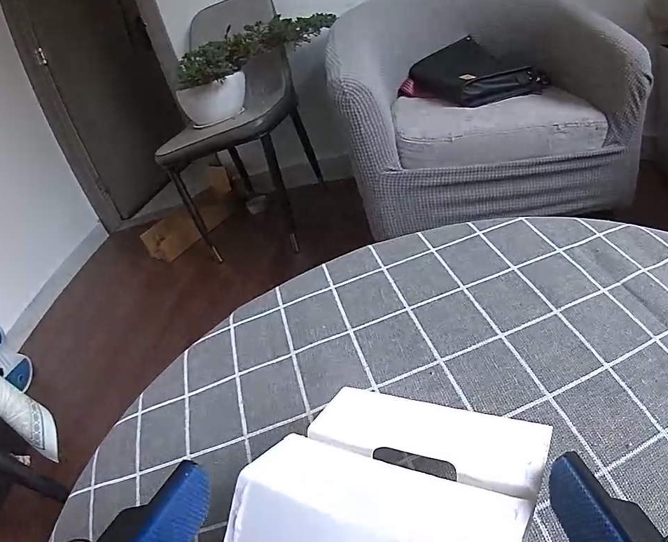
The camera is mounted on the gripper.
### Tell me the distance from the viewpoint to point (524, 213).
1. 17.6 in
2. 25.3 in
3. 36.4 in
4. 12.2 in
3. 36.4 in

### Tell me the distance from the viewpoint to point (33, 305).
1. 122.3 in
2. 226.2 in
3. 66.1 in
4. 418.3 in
3. 66.1 in

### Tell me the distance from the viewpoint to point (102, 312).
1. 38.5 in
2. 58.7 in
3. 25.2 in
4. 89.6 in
2. 58.7 in

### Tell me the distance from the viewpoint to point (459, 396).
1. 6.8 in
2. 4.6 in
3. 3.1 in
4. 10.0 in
1. 6.8 in

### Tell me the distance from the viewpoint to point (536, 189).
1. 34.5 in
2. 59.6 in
1. 34.5 in

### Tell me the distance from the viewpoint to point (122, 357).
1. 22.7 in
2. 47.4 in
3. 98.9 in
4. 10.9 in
2. 47.4 in

